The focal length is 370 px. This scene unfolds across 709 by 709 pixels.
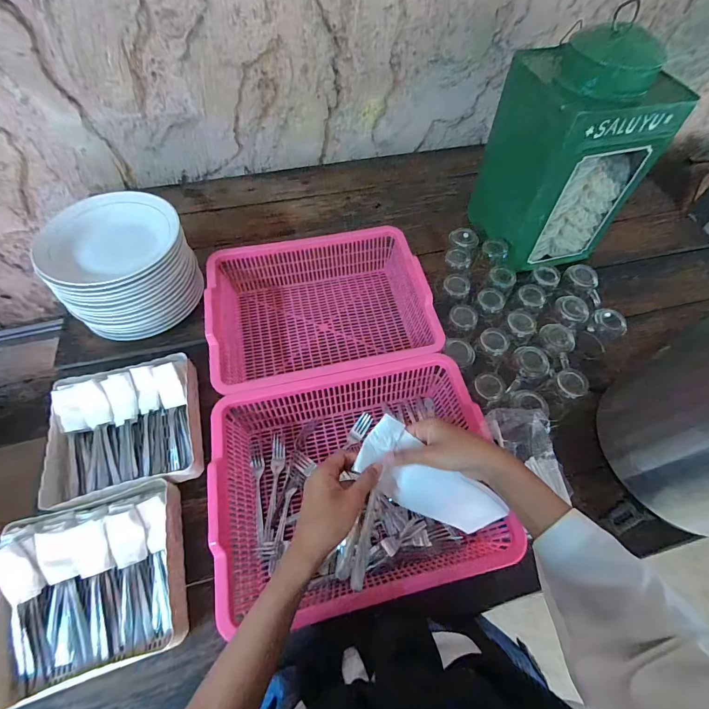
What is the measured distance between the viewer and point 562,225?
0.744m

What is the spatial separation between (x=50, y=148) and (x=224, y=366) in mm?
787

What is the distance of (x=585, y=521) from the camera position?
353 millimetres

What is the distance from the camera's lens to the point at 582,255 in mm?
797

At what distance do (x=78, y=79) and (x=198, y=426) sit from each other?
2.563 ft

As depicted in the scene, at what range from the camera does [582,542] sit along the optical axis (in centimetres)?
34.6

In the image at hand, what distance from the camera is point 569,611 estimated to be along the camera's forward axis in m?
0.346

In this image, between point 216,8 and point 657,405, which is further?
point 216,8

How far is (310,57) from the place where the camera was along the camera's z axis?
820 mm

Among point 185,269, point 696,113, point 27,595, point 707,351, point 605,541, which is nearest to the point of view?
point 605,541

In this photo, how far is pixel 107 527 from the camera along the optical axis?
0.519m

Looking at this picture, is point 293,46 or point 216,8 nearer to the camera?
point 216,8

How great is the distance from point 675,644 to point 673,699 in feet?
0.119

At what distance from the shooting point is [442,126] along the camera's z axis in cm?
105.5

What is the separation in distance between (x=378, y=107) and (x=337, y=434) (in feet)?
2.799

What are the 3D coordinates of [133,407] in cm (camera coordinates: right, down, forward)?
(-36.6, 8.7, 63.0)

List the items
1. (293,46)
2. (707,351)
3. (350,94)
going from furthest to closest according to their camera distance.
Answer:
(350,94), (293,46), (707,351)

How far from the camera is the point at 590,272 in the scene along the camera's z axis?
0.709 m

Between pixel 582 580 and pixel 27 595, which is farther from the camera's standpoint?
pixel 27 595

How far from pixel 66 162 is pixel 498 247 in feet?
3.522

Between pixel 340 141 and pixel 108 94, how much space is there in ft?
1.783

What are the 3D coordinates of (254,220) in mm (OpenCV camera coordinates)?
(-253, -344, 943)

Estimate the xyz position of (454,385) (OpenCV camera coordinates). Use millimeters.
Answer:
(163, 49, 582)
